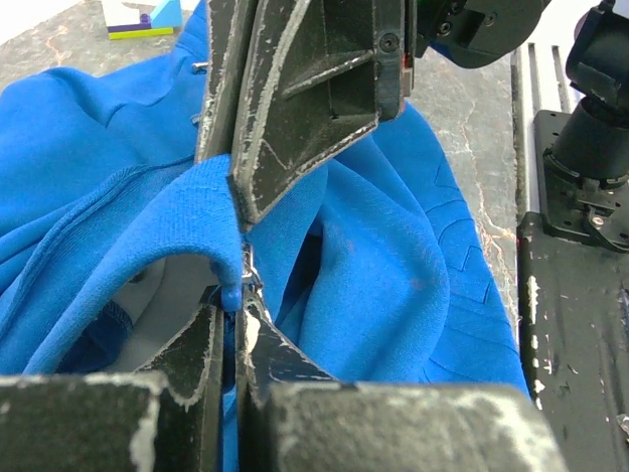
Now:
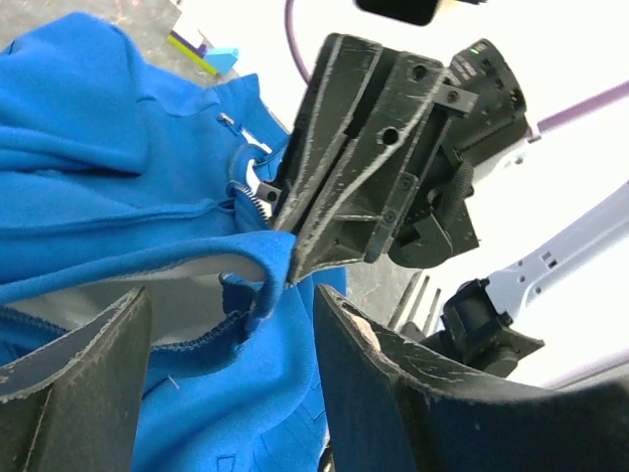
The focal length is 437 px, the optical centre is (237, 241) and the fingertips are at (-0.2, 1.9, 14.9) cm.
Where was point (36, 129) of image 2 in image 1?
[24, 222]
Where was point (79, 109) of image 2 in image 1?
[51, 175]
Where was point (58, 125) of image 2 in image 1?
[42, 202]
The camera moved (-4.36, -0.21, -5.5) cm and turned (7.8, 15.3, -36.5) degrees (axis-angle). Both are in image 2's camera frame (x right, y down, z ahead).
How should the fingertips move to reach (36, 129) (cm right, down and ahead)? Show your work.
In image 1: (24, 222)
Lens distortion: small
Corrected for the turn = (24, 222) rotated by (-7.8, -15.3, 36.5) degrees = (-85, 97)
Shift in x = -85 - 36 = -121 px
Pixels from centre = -85 - 237 = -322 px
Depth = (focal length * move right - pixels from centre * move ahead) / shift = (437 * (-4.36) - (-322) * (-5.5)) / (-121) = (-1905.32 - 1771) / (-121) = -3676.32 / (-121) = 30.4 cm
Right of the camera: about -14.1 cm
Down from the camera: about -7.9 cm
From the fingertips = (right, down, depth) - fingertips = (-14.1, -7.9, 30.4) - (-0.2, 1.9, 14.9) = (-13.9, -9.8, 15.5) cm
Between the fingers? no
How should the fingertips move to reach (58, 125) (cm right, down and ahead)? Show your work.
In image 1: (42, 202)
Lens distortion: small
Corrected for the turn = (42, 202) rotated by (-7.8, -15.3, 36.5) degrees = (-50, 94)
Shift in x = -50 - 58 = -108 px
Pixels from centre = -50 - 237 = -287 px
Depth = (focal length * move right - pixels from centre * move ahead) / shift = (437 * (-4.36) - (-287) * (-5.5)) / (-108) = (-1905.32 - 1578.5) / (-108) = -3483.82 / (-108) = 32.3 cm
Right of the camera = (x - centre x) * depth / focal length = (58 - 237) * 32.3 / 437 = -13.2 cm
Down from the camera = (y - centre y) * depth / focal length = (125 - 241) * 32.3 / 437 = -8.6 cm
From the fingertips = (right, down, depth) - fingertips = (-13.2, -8.6, 32.3) - (-0.2, 1.9, 14.9) = (-13.0, -10.5, 17.4) cm
Between the fingers? no
